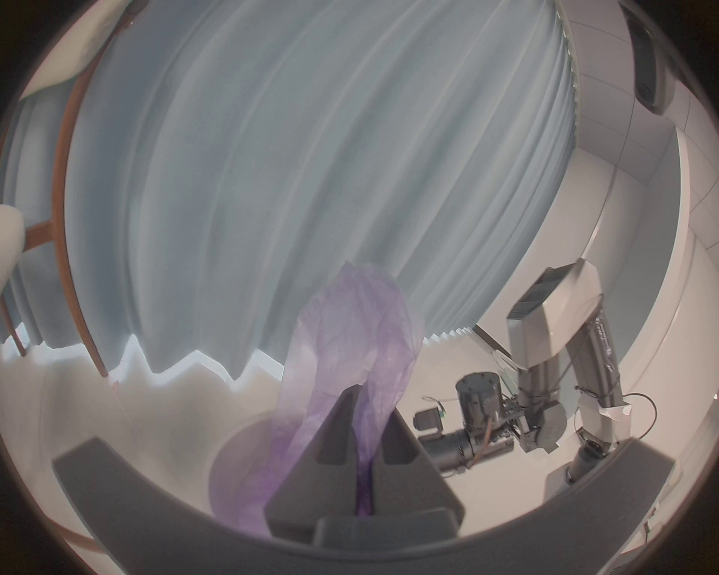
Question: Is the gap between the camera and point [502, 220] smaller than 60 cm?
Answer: no

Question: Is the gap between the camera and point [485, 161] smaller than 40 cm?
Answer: no

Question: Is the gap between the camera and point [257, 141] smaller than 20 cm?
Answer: no

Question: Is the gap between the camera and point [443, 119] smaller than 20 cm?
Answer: no

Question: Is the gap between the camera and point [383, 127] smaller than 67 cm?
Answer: yes

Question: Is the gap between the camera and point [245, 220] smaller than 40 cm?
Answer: yes

